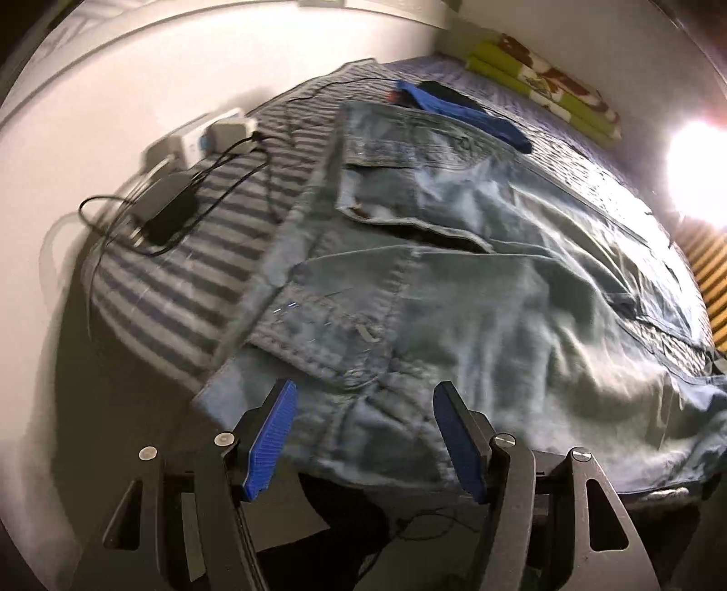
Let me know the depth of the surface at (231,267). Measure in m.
0.222 m

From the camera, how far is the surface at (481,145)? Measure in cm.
31.2 cm

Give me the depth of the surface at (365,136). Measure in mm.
295 mm

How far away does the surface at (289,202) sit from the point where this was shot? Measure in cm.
26.5 cm

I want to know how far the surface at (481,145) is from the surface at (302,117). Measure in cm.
28.5 cm

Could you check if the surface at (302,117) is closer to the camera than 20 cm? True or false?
False

